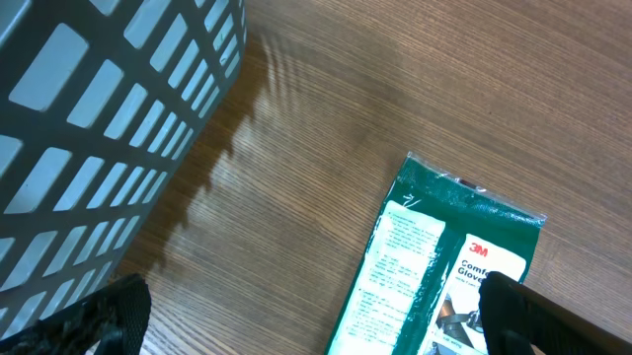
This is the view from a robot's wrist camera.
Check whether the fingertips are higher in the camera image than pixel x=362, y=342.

Yes.

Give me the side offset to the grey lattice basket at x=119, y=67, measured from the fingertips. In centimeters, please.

It comes to 7.5 cm to the left.

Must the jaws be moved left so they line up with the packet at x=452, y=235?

No.

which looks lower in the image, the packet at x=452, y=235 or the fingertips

In the image, the fingertips appear lower than the packet at x=452, y=235.

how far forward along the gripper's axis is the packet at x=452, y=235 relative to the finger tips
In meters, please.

Close to 0.150 m.

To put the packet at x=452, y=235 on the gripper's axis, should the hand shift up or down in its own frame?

Move the gripper down.

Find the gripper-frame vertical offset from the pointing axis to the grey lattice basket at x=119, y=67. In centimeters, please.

Move the gripper 5.7 cm up.

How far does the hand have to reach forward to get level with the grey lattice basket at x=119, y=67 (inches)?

The grey lattice basket at x=119, y=67 is 2.2 in ahead.

